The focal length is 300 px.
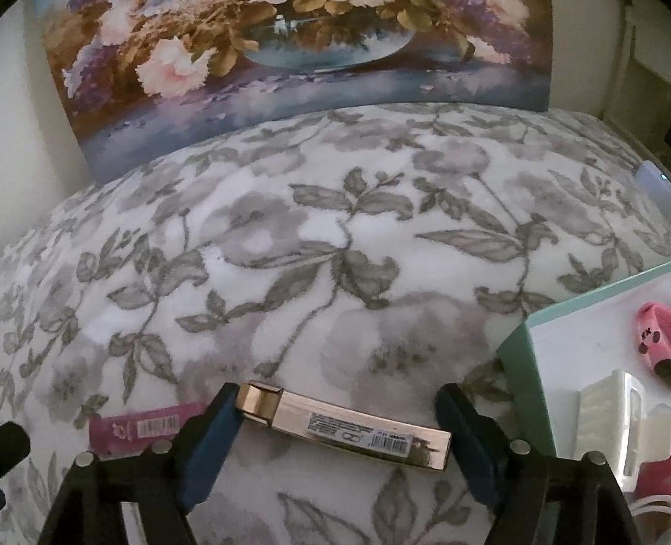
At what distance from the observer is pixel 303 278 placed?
0.499ft

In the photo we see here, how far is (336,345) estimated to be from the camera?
12.9 centimetres

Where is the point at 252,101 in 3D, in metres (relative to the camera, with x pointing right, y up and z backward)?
(-0.085, 0.180, -0.262)

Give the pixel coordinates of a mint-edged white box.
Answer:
(568, 313)

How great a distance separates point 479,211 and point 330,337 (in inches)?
4.91

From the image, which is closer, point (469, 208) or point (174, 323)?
point (174, 323)

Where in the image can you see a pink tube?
[149,429]

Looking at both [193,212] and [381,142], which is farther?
[381,142]

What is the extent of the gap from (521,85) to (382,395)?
1.270 ft

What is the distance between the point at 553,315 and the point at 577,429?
0.188 ft

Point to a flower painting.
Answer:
(303, 39)

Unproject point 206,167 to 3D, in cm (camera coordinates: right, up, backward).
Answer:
(-11.5, 9.7, -23.8)

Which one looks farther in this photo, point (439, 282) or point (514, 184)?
point (514, 184)

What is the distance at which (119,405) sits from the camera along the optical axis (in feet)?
0.39

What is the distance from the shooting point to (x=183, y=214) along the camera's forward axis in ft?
0.66

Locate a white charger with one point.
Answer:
(611, 419)

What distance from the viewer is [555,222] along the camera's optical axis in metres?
0.16

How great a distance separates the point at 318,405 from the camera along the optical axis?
9.7cm

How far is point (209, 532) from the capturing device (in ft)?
0.27

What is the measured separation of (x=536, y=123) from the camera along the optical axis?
259 millimetres

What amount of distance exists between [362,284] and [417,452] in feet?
0.28
